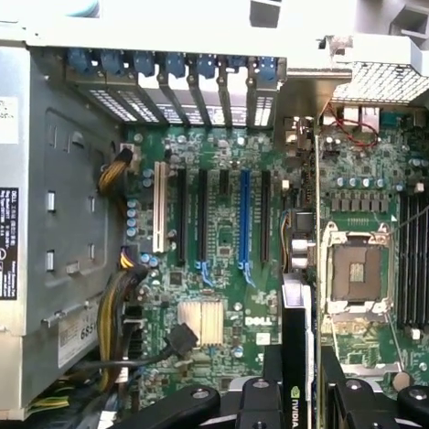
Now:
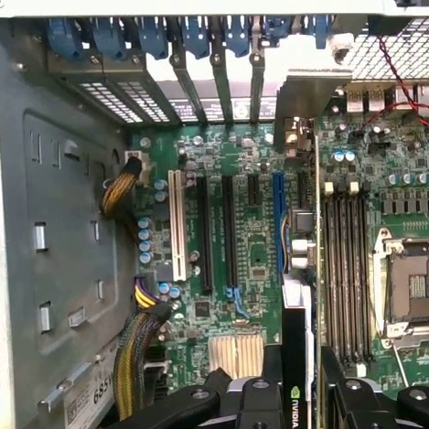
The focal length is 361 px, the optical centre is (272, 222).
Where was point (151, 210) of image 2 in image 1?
[139, 194]
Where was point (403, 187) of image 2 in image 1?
[350, 189]
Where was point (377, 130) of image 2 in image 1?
[329, 140]
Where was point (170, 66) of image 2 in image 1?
[157, 82]
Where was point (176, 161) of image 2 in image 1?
[163, 155]
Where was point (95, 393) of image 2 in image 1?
[82, 331]
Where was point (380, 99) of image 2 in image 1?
[333, 115]
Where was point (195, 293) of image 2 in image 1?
[170, 264]
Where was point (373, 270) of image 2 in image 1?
[320, 256]
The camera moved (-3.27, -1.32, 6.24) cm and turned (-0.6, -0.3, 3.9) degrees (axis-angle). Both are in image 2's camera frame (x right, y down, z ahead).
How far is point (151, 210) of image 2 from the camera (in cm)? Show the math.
Same point in image 1: (139, 194)
Lens distortion: small
Corrected for the turn = (139, 194) rotated by (0.6, 0.3, -3.9) degrees = (139, 199)
Shift in x = 139 - 151 = -12 px
Pixels from centre = 139 - 272 = -133 px
Depth = (focal length × move right - pixels from centre × move ahead) / shift = (361 × (-3.27) - (-133) × 6.24) / (-12) = (-1180.47 - (-829.92)) / (-12) = -350.55 / (-12) = 29.2 cm
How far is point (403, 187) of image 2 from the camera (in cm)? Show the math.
Same point in image 1: (350, 189)
Lens distortion: small
Corrected for the turn = (350, 189) rotated by (0.6, 0.3, -3.9) degrees = (350, 180)
Shift in x = 350 - 403 = -53 px
Pixels from centre = 350 - 272 = 78 px
Depth = (focal length × move right - pixels from centre × move ahead) / shift = (361 × (-3.27) - 78 × 6.24) / (-53) = (-1180.47 - 486.72) / (-53) = -1667.19 / (-53) = 31.5 cm
